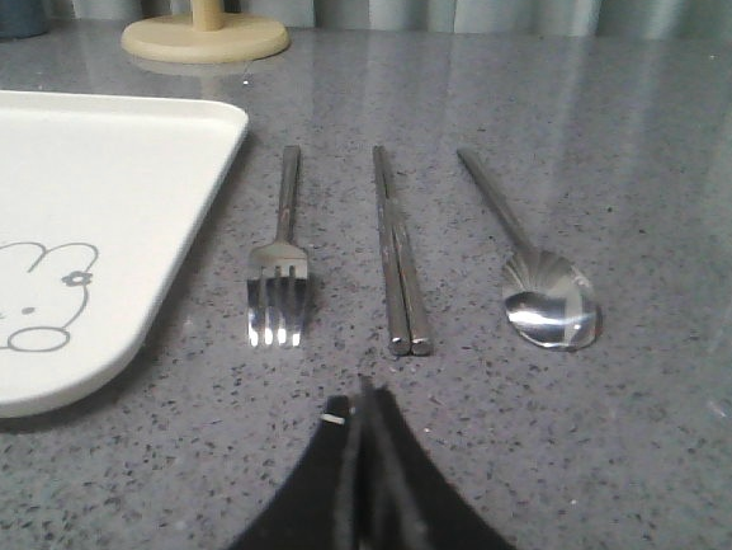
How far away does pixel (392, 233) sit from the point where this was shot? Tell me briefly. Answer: It's about 28.5 cm away.
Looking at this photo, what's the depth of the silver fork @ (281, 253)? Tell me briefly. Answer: The camera is 24.5 cm from the silver fork @ (281, 253).
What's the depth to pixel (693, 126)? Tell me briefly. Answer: Maybe 42.6 cm.
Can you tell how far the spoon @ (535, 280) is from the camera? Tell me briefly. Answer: 26.1 cm from the camera.
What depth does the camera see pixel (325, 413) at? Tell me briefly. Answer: It's roughly 10.6 cm from the lens.
